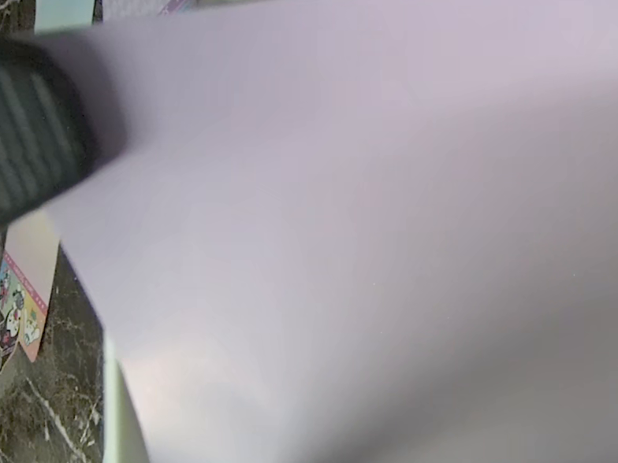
measured depth of the spot at [107, 57] (inches) ... 3.1
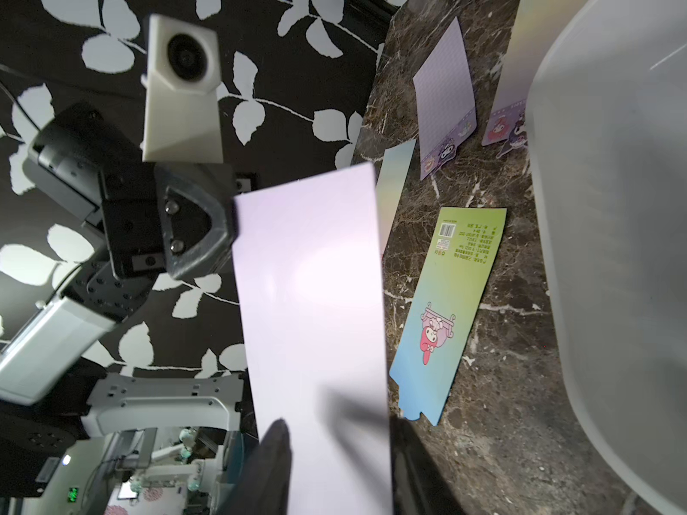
measured depth of the spot at [664, 316] (inches) ... 6.1
